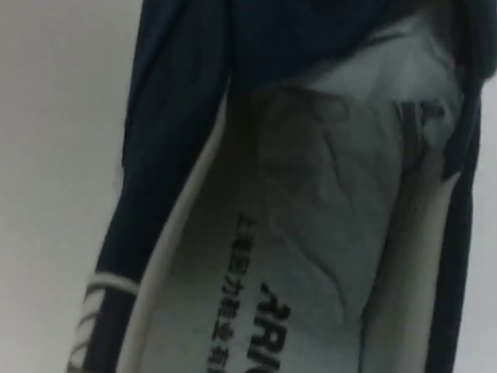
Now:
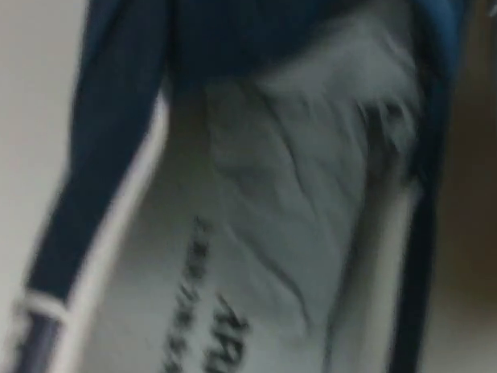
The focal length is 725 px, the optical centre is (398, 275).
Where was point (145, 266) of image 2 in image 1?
[195, 259]
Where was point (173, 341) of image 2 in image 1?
[220, 327]
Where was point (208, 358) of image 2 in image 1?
[252, 344]
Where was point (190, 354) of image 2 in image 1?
[236, 340]
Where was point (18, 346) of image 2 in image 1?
[95, 318]
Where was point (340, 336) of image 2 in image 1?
[375, 323]
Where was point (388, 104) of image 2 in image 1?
[424, 103]
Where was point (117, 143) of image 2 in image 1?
[180, 137]
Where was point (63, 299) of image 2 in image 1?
[135, 276]
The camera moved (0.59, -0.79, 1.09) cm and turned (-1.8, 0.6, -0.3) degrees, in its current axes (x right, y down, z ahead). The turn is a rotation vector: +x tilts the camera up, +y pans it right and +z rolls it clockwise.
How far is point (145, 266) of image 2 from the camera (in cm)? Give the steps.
In image 1: (195, 259)
Lens distortion: small
Without the rotation = (195, 259) rotated by (1.8, -0.6, 0.3) degrees = (187, 235)
Shift in x = 187 - 145 = 42 px
Pixels from centre = 187 - 398 = -211 px
Depth = (focal length * move right - pixels from centre * move ahead) / shift = (725 * 0.59 - (-211) * 1.09) / 42 = (427.75 - (-229.99)) / 42 = 657.74 / 42 = 15.7 cm
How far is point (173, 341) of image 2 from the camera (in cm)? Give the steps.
In image 1: (220, 327)
Lens distortion: small
Without the rotation = (220, 327) rotated by (1.8, -0.6, 0.3) degrees = (212, 303)
Shift in x = 212 - 173 = 39 px
Pixels from centre = 212 - 398 = -186 px
Depth = (focal length * move right - pixels from centre * move ahead) / shift = (725 * 0.59 - (-186) * 1.09) / 39 = (427.75 - (-202.74)) / 39 = 630.49 / 39 = 16.2 cm
